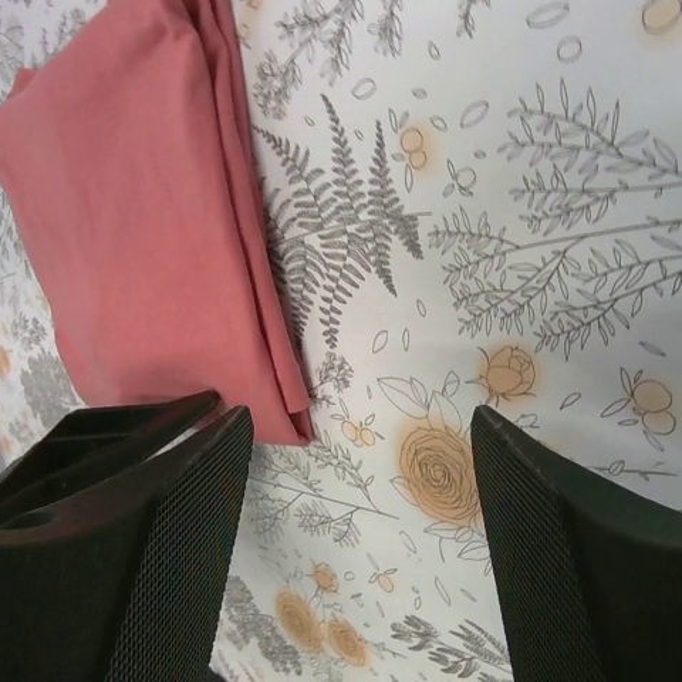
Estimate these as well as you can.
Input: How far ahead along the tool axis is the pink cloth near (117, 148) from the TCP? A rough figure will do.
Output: approx. 164 mm
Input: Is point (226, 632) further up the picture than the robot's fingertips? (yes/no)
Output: no
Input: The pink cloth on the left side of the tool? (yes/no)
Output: yes
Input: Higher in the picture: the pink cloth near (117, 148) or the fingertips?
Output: the pink cloth near (117, 148)
